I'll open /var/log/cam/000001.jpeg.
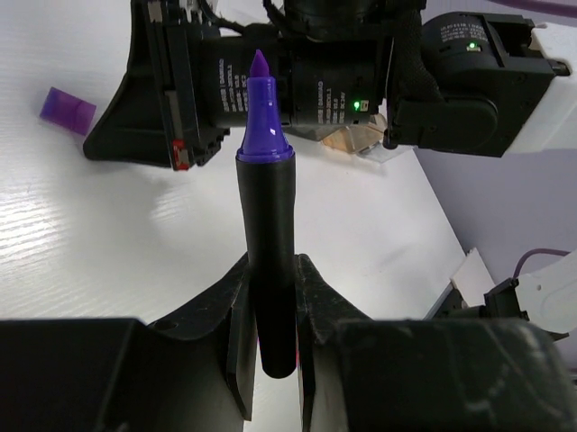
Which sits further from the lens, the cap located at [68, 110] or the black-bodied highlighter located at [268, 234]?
the cap

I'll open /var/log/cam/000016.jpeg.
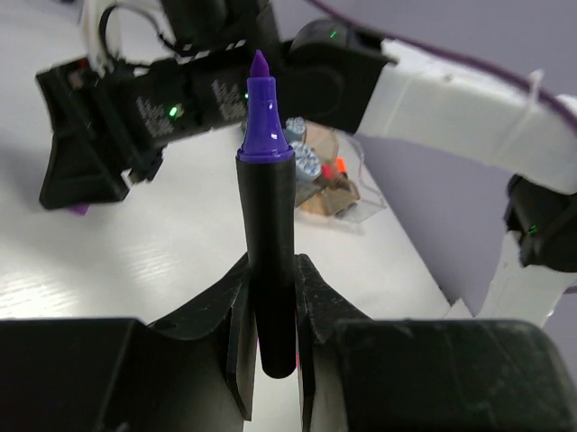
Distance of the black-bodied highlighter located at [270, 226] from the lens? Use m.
around 0.097 metres

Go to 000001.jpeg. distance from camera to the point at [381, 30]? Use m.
around 0.177 metres

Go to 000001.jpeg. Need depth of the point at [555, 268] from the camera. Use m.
around 0.390 metres

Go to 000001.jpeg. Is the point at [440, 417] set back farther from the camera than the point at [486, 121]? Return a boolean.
false

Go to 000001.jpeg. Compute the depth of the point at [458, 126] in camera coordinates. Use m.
around 0.189 metres

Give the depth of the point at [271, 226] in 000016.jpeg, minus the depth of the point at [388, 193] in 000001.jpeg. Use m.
-0.476 metres

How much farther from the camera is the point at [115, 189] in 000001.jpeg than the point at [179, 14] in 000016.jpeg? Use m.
0.042 metres

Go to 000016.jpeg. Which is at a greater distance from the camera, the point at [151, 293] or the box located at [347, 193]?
the box located at [347, 193]

